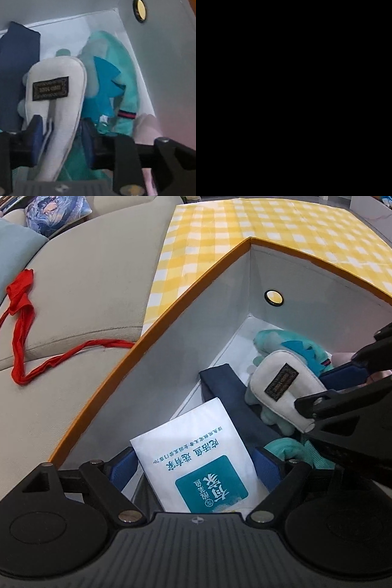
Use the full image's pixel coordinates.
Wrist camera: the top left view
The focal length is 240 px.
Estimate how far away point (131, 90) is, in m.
0.19
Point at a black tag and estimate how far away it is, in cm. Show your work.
Position in the image: (57, 94)
Edge pixels: (48, 80), (52, 100)
Span in the image = √((52 - 48)² + (100 - 80)²) = 20 px
Physical span ≈ 1.5 cm
Distance = focal length · physical span / span in the image = 240 · 1.5 / 20 = 18.0 cm
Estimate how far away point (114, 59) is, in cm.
20.4
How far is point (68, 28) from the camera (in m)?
0.24
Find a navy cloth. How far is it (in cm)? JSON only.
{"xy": [6, 82], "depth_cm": 20.2}
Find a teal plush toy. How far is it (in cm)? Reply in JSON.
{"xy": [108, 82], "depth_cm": 18.6}
